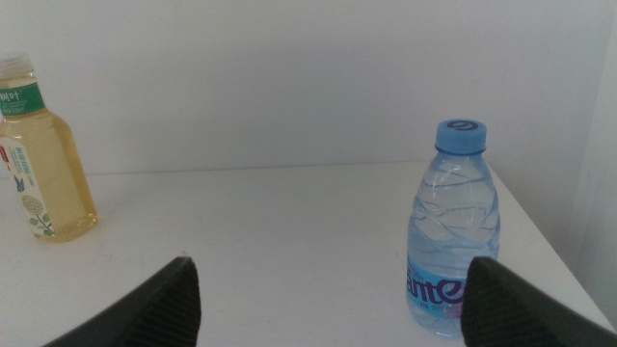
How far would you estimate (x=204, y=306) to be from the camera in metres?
0.379

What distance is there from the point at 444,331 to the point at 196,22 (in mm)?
464

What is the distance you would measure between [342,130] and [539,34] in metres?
0.279

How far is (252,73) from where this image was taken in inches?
23.38

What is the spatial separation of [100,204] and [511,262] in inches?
18.72

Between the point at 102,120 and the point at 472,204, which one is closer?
the point at 472,204

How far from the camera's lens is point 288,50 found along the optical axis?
0.578 metres

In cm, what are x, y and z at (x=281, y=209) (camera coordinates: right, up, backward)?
(-3.2, -4.4, -52.5)

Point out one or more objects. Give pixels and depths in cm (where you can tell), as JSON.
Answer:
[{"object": "yellow bottle", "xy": [39, 155], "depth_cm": 45.3}, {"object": "water bottle", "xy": [453, 231]}]

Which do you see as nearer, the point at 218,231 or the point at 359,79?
the point at 218,231

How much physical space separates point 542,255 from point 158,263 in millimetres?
377

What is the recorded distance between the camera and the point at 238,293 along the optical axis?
1.284 feet

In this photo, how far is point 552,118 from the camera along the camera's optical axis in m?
0.606

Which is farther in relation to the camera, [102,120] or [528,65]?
[102,120]

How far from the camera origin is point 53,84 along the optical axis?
1.998ft

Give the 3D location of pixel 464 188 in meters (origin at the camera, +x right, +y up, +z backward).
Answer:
(0.101, -0.010, -0.284)

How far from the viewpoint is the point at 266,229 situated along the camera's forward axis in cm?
48.6

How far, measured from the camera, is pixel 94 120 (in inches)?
24.87
